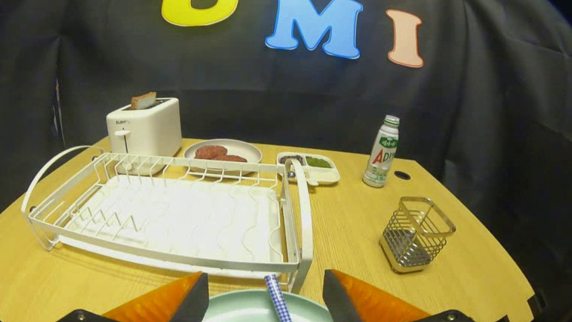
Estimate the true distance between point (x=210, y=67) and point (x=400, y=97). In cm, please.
72.5cm
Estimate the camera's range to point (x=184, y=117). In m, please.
0.796m
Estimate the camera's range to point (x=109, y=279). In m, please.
0.227m
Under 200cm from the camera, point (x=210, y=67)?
Yes
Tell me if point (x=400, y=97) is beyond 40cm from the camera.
Yes
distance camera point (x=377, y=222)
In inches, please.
17.8in
